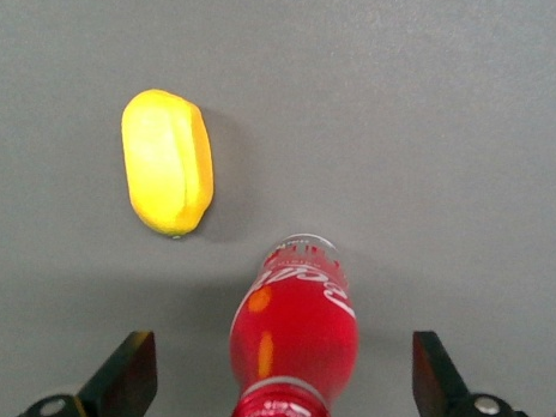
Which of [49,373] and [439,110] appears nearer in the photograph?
[439,110]

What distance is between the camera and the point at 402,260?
0.933 ft

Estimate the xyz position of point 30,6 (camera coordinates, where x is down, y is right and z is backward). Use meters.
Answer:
(-0.122, -0.149, -0.280)

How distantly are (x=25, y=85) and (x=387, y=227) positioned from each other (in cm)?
23.8

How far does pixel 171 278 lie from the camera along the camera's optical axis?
294mm

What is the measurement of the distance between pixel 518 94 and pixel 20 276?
0.33m

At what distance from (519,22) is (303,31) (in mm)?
131

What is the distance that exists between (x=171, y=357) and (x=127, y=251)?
0.07 meters

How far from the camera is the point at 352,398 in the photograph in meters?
0.30

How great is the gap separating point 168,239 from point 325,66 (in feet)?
0.47

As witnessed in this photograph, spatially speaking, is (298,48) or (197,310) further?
(197,310)

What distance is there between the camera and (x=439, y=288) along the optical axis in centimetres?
28.5

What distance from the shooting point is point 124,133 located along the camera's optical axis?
240 millimetres

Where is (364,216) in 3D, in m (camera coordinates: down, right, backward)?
(0.005, 0.054, -0.283)

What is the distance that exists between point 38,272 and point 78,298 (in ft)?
0.10

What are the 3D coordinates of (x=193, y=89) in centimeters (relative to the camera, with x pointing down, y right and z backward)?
(-7.2, -5.1, -28.0)

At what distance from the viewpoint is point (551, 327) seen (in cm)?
28.4

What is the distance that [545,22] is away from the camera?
0.26 metres

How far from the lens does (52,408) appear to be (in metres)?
0.10

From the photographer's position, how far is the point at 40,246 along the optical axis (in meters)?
0.30

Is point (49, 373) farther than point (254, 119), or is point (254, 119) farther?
point (49, 373)
